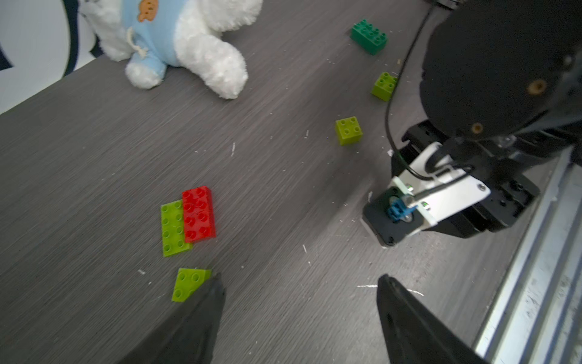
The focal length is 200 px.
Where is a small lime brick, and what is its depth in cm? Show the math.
Location: (348, 129)
Edges: (337, 133), (360, 127)
Size in the image = sqrt((360 - 337)^2 + (133 - 127)^2) = 24 px
Physical size: about 3.5 cm
Distance = focal length * physical size / size in the image = 200 * 3.5 / 24 = 29.2 cm
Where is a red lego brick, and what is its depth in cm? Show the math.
Location: (197, 197)
Edges: (194, 188), (200, 240)
Size in the image = sqrt((200 - 194)^2 + (240 - 188)^2) = 52 px
Physical size: about 6.3 cm
Distance = focal length * physical size / size in the image = 200 * 6.3 / 52 = 24.2 cm
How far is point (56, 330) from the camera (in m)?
0.232
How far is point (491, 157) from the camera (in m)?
0.149
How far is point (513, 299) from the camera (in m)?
0.238
